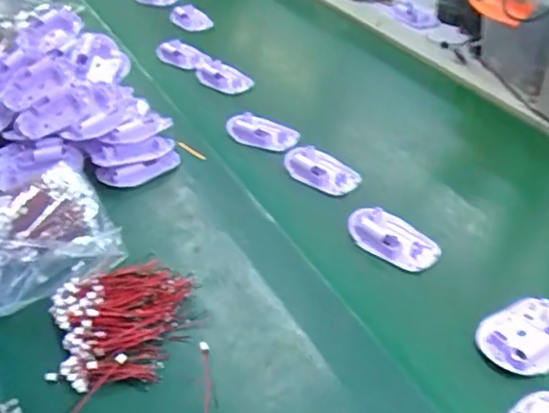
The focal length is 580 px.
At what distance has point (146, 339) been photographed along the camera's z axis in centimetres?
50.4

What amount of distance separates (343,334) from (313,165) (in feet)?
0.777

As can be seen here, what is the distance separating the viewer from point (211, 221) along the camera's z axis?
2.104 feet

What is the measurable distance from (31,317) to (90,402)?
11.0 centimetres

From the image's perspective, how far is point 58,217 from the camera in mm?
591

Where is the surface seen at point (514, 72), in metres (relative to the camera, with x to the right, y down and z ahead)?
(0.363, -0.203, 0.879)

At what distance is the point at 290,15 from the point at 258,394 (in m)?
0.815

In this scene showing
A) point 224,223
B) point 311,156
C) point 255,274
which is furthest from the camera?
point 311,156

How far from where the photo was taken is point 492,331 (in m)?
0.504

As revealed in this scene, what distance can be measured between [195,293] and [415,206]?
29.0cm

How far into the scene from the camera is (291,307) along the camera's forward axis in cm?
54.8

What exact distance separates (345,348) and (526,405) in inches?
5.90

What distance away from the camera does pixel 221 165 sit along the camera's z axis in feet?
2.337

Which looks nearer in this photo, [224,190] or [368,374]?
[368,374]

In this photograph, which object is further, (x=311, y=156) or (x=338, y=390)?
(x=311, y=156)

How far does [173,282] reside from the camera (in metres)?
0.537

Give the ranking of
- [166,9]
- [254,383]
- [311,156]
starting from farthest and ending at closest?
[166,9] → [311,156] → [254,383]

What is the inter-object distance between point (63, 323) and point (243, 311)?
6.24 inches

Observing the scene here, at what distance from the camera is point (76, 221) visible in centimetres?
60.2

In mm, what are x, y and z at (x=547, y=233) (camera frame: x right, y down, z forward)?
(288, 28, 612)

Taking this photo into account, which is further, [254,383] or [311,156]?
[311,156]

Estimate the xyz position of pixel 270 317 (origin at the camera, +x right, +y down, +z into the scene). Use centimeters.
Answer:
(-0.4, 10.1, 53.3)

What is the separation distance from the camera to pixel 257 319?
52.9cm
